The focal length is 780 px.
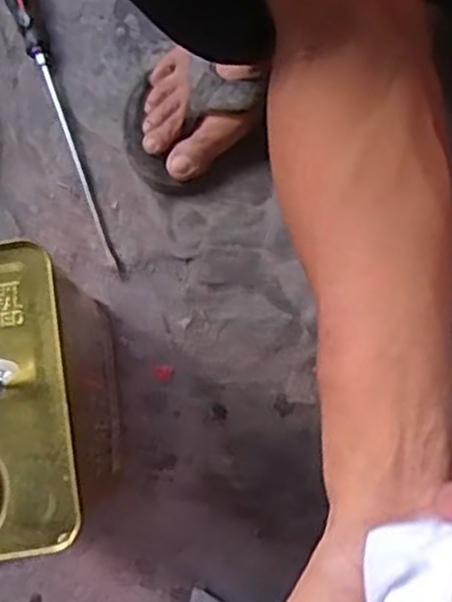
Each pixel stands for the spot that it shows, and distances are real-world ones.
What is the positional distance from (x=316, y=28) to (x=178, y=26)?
0.225 ft

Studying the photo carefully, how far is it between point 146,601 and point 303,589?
35.4 cm

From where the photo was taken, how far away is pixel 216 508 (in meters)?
0.643

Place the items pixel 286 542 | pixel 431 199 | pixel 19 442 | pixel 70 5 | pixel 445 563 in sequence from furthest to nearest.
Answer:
1. pixel 70 5
2. pixel 286 542
3. pixel 19 442
4. pixel 431 199
5. pixel 445 563

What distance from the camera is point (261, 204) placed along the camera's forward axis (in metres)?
0.676

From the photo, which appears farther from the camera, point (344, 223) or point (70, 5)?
point (70, 5)

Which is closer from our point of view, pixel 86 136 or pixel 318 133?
pixel 318 133

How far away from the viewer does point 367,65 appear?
361 millimetres

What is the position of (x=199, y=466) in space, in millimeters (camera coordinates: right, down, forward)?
(-22, 136, 652)

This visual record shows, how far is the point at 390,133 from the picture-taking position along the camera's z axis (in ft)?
1.175

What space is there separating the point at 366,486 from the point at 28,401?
18.7cm

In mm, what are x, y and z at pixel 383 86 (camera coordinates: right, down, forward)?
(74, -101, 363)

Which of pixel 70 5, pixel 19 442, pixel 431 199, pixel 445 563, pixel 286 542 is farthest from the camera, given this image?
pixel 70 5

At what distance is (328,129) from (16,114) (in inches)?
16.43

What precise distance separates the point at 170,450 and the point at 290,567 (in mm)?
131

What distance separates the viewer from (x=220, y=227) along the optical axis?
67.4cm

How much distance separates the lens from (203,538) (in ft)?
2.106

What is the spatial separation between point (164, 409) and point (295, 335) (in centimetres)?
12.7

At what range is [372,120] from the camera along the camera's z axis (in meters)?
0.358

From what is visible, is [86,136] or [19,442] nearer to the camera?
[19,442]

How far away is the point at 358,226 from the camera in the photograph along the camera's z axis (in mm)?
353

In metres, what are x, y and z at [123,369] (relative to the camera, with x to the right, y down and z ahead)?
(-0.088, 0.058, 0.667)

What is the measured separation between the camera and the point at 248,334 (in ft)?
2.189
